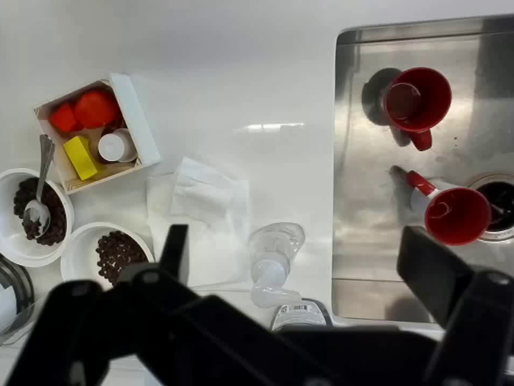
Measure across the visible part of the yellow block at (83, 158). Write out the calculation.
Physical span ≈ 6.1 cm
Edge pixels: (72, 138), (93, 175)
Span in pixels = √((93 − 72)² + (175 − 138)²) = 43 px
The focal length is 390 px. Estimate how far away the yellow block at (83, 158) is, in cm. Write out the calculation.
Distance = focal length × physical span ÷ span in pixels = 390 × 6.1 ÷ 43 = 55.3 cm
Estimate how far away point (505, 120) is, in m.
0.618
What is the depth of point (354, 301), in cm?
72.4
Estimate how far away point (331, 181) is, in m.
0.542
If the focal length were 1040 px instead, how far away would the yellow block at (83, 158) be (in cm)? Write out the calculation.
Distance = focal length × physical span ÷ span in pixels = 1040 × 6.1 ÷ 43 = 147.5 cm
